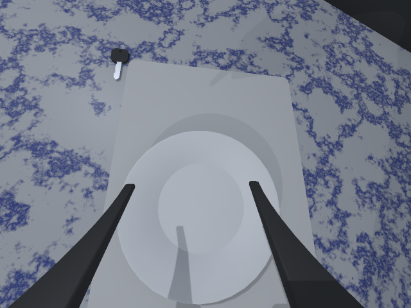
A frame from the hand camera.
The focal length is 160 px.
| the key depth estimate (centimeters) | 23.9 |
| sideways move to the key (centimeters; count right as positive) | -11.6 |
